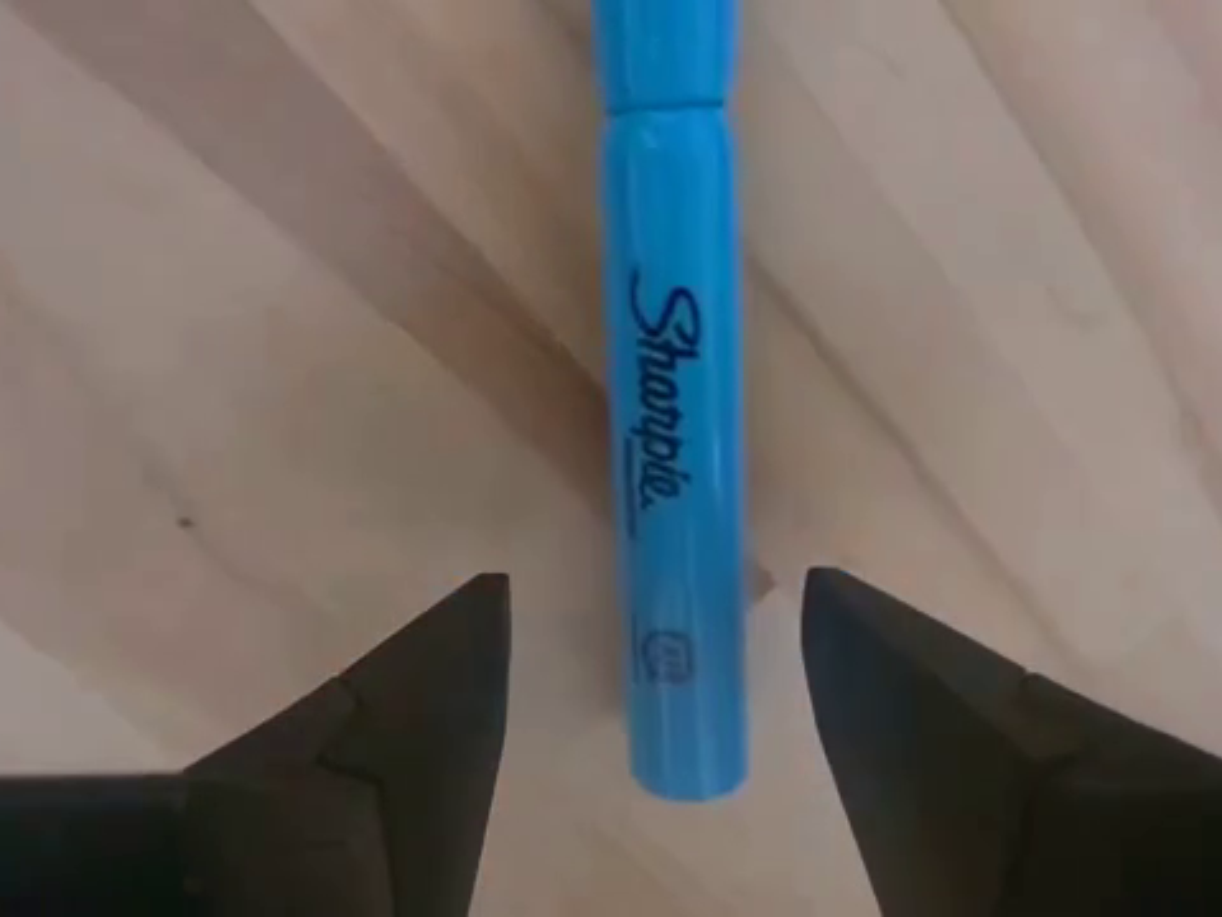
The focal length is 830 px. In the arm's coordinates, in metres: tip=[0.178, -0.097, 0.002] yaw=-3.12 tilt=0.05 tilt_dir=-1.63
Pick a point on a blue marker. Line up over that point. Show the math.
Blue marker: at (668, 36)
Spot straight below the gripper: (665, 594)
Gap right in the image ≈ -0.002 m
Gap up in the image ≈ 0.068 m
Image right, in the arm's axes = (cos(yaw), sin(yaw)) = (cos(-3.12), sin(-3.12)) = (-1.000, -0.022)
Image up, in the arm's axes = (-sin(yaw), cos(yaw)) = (0.022, -1.000)
Move = gap right · image right + gap up · image up = -0.002 · (-1.000, -0.022) + 0.068 · (0.022, -1.000) = (0.003, -0.068) m
Target = tip + move = (0.178, -0.097) + (0.003, -0.068) = (0.181, -0.165) m
Distance to move = √(0.003² + (-0.068)²) = 0.068 m
Lined up before moving (within 0.02 m)? 0.068 ≥ 0.02, so no
